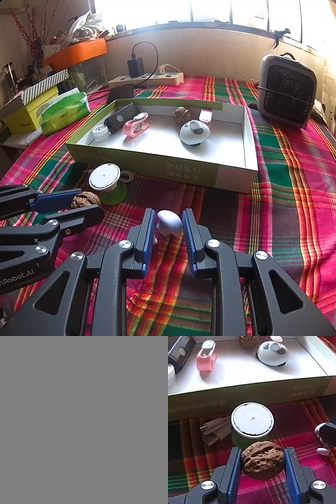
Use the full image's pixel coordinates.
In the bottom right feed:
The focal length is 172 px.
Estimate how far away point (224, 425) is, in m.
0.15
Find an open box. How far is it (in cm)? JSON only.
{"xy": [235, 397], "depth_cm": 15.8}
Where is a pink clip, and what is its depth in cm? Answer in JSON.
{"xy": [206, 355], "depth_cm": 19.6}
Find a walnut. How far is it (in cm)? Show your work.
Position in the image: (262, 462)
Endpoints: (262, 441), (263, 480)
Apparent span = sqrt((263 - 262)^2 + (480 - 441)^2) = 39 px
Actual span: about 2.6 cm
Distance from the camera = focal length * actual span / apparent span = 172 * 2.6 / 39 = 11.5 cm
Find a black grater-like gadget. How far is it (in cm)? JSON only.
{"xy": [180, 351], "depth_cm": 19.3}
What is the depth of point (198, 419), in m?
0.16
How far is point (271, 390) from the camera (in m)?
0.17
